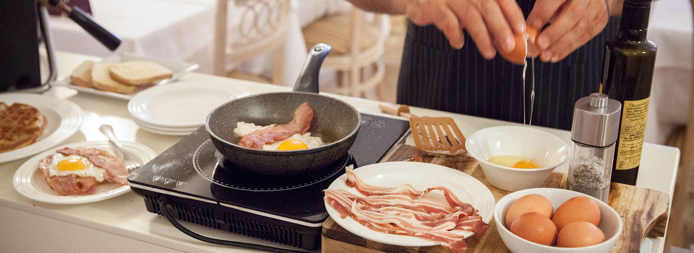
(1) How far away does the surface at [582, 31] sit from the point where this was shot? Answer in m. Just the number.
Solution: 1.169
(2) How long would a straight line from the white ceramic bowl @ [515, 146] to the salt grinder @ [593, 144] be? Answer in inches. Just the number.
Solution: 7.3
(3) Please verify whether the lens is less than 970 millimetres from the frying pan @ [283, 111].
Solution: no
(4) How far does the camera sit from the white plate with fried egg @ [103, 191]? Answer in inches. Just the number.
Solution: 47.5
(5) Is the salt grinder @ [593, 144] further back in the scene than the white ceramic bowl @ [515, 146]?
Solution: no
